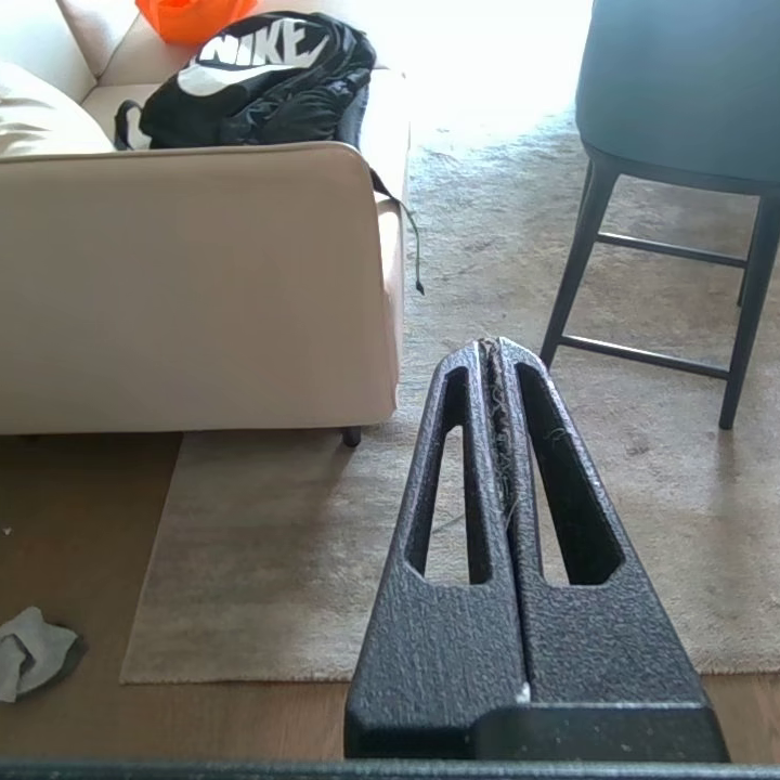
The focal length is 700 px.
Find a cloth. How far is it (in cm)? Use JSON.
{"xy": [27, 650], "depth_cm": 106.2}
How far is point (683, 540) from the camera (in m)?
1.193
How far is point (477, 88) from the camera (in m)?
2.176
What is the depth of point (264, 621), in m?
1.125
